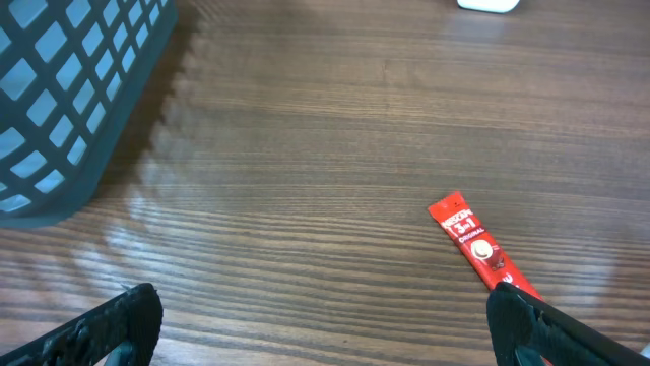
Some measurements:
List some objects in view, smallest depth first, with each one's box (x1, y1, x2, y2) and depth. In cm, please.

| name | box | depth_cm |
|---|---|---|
| gray plastic basket | [0, 0, 178, 227] | 22.3 |
| red coffee sachet | [429, 192, 542, 300] | 28.7 |

